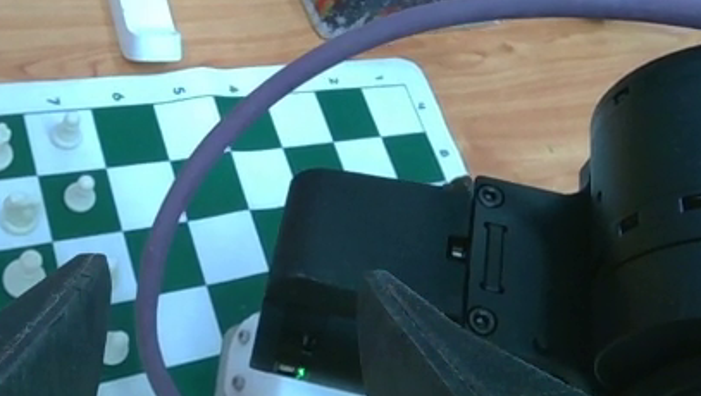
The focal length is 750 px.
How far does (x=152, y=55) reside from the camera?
1.328 ft

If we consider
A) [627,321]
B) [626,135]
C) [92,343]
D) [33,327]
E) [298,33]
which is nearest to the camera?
[33,327]

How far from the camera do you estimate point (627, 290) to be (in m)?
0.163

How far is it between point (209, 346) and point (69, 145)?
12.9 centimetres

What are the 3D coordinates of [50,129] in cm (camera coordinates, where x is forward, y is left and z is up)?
(37.9, 16.1, 3.6)

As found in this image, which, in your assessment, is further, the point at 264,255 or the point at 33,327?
the point at 264,255

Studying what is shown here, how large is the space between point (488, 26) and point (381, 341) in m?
0.501

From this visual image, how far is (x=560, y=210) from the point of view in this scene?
0.213m

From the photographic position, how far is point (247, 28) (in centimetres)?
47.7

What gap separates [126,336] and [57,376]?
26.2 centimetres

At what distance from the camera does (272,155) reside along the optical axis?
0.443 meters

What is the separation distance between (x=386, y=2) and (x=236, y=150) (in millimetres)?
142

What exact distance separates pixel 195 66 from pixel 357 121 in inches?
4.38

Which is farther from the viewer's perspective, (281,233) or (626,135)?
(281,233)

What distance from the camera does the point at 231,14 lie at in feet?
1.560

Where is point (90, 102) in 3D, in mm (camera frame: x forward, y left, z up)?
(397, 145, 53)

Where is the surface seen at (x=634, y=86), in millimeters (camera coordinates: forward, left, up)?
(184, -65, 26)

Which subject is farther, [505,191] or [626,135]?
[505,191]

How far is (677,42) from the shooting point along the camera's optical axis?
717 millimetres

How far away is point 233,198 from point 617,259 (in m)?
0.277

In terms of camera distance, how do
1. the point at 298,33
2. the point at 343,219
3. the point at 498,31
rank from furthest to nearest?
the point at 498,31, the point at 298,33, the point at 343,219

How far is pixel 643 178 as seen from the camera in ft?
0.562

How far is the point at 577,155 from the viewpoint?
0.583 metres
